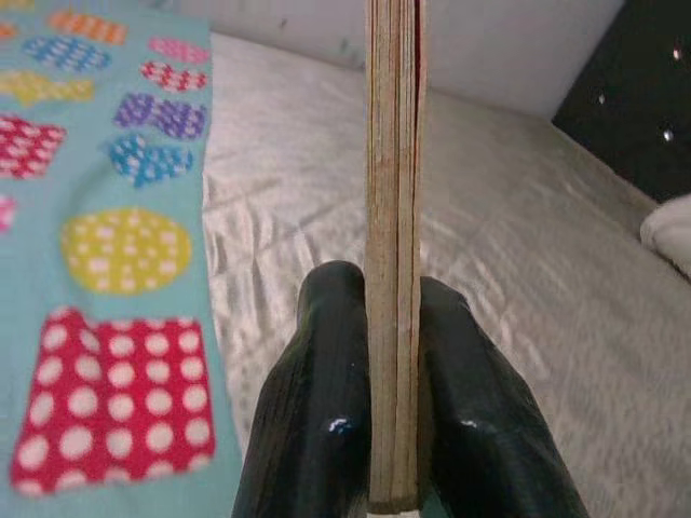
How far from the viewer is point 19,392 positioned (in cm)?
32.1

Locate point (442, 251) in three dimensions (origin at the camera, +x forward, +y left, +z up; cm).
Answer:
(67.5, -14.2, 0.9)

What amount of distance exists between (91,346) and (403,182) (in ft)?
1.243

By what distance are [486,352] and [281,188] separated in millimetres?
629

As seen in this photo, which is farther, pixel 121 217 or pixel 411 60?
pixel 121 217

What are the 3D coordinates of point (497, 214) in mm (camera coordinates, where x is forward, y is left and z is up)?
(854, -287, 86)

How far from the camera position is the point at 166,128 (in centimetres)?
68.7

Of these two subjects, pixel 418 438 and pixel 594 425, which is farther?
pixel 594 425

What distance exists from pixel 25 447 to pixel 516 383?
1.166ft

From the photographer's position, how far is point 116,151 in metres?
0.592

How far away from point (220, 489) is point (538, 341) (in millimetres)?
435

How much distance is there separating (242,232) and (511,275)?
41.4 centimetres

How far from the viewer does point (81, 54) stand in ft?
2.561

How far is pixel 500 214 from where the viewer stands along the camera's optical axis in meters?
0.858

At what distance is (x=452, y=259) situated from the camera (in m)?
0.668

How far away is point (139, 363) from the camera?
0.372m

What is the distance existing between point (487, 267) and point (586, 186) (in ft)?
2.368

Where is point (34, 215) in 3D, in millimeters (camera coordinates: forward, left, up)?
(454, 328, 45)

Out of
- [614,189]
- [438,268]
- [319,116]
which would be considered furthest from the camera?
[614,189]

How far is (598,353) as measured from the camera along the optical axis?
1.972 feet

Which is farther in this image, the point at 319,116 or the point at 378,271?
the point at 319,116

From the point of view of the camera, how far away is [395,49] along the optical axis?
75mm

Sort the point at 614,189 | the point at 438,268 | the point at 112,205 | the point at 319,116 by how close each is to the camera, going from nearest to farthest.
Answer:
the point at 112,205 → the point at 438,268 → the point at 319,116 → the point at 614,189
